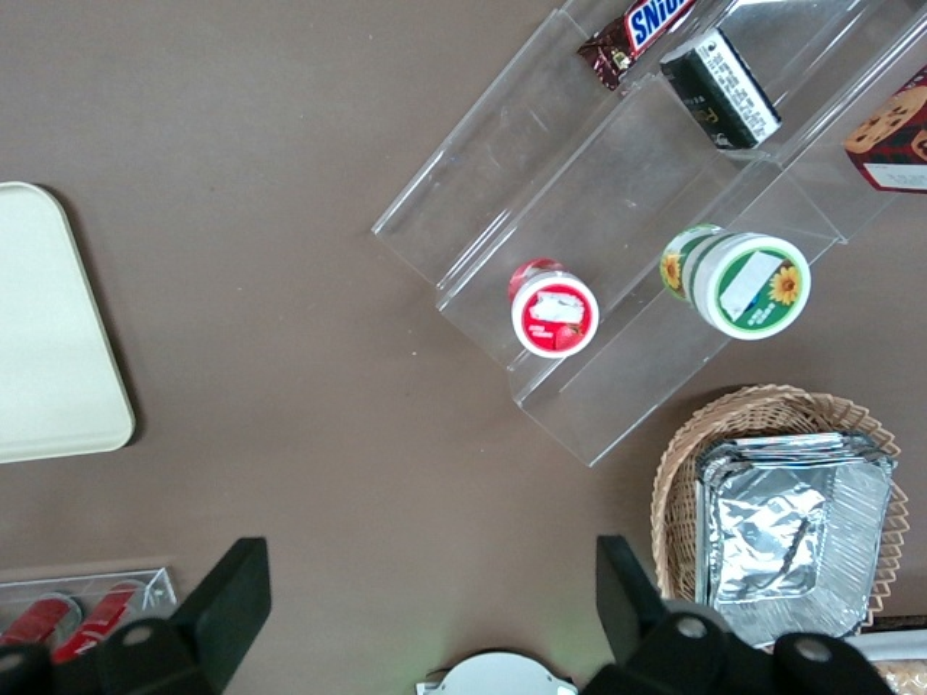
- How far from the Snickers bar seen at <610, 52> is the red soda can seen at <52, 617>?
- I get 77.5 centimeters.
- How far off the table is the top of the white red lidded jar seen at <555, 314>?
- Its top is 17.1 centimeters up.
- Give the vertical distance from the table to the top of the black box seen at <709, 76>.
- Its top is 14.3 centimeters up.
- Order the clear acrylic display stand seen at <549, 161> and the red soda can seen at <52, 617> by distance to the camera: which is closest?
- I'd say the clear acrylic display stand.
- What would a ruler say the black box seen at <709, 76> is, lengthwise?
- It comes to about 7.7 centimeters.
